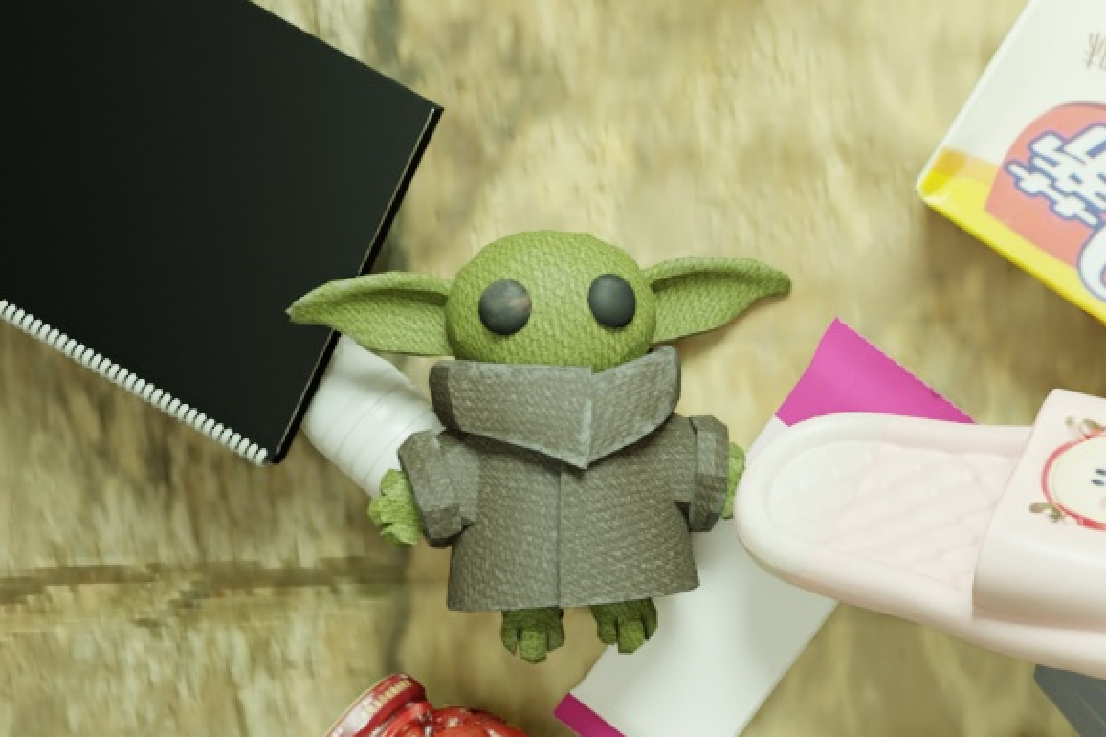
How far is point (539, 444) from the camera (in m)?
0.596
